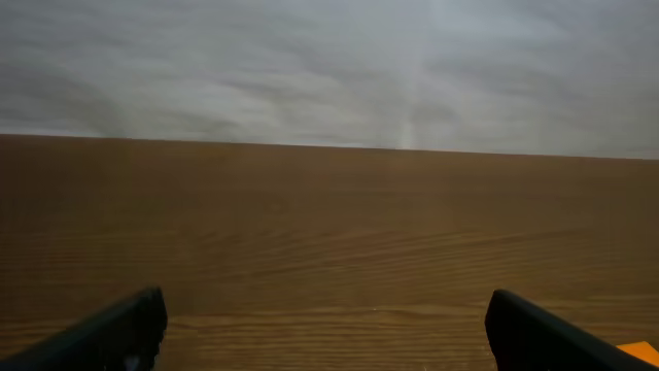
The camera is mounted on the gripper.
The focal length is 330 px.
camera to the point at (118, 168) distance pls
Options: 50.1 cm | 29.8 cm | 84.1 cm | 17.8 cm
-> 50.1 cm
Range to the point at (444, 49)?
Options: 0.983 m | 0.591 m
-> 0.591 m
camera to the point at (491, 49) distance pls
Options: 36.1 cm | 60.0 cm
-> 60.0 cm
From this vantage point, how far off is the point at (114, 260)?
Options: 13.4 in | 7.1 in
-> 13.4 in
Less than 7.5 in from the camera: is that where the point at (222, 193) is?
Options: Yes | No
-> No
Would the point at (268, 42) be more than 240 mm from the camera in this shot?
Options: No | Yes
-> Yes
